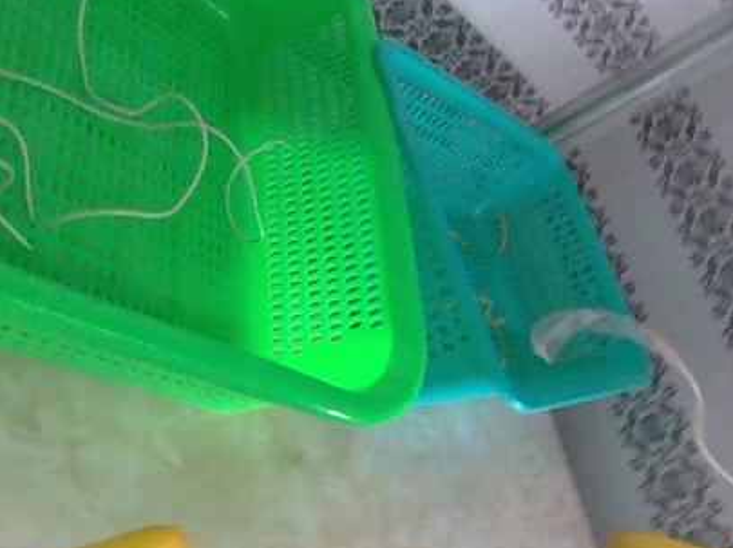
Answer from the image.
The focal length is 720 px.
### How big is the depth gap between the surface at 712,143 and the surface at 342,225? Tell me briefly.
Something like 33.3 centimetres.

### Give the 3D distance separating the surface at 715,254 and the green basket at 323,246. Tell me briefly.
Estimated: 49.3 centimetres.

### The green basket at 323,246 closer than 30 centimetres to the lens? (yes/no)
No.

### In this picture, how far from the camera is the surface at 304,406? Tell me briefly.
Looks like 27.3 centimetres.

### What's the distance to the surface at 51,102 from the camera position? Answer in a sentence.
It's roughly 36.0 centimetres from the lens.

